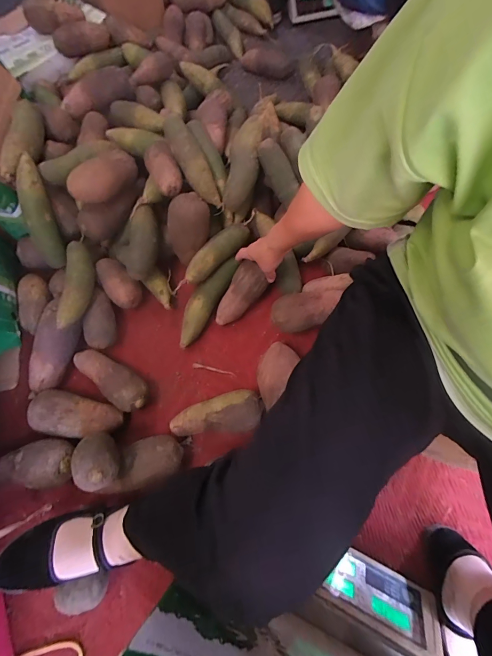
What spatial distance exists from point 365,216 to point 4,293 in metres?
0.734

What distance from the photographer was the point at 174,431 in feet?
1.976

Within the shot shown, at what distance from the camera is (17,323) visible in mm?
691

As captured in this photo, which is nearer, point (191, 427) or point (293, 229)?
point (293, 229)

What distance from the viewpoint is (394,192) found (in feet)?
0.907

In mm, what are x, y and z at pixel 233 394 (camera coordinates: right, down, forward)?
(-22, 125, 599)

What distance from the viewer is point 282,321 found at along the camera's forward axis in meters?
0.654

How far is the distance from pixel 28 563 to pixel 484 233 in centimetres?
66.3

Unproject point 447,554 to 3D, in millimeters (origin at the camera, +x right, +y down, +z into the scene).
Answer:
(336, 378, 537)

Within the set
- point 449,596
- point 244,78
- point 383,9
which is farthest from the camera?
point 244,78

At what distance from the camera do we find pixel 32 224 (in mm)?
654

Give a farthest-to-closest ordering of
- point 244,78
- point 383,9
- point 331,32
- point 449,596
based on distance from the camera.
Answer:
point 331,32
point 244,78
point 383,9
point 449,596

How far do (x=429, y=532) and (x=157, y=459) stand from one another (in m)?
0.475

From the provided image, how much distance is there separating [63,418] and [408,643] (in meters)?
0.638

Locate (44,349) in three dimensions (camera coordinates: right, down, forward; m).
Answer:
(-0.408, 0.044, 0.650)

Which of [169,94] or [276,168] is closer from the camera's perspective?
[276,168]

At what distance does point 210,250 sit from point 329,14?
1.105 meters

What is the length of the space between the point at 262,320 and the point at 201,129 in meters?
0.451

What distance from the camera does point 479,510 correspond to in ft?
1.865

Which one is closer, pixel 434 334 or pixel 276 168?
pixel 434 334

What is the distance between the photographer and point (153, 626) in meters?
0.273

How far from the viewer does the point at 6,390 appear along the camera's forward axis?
698mm

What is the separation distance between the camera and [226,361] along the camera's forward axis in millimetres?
694
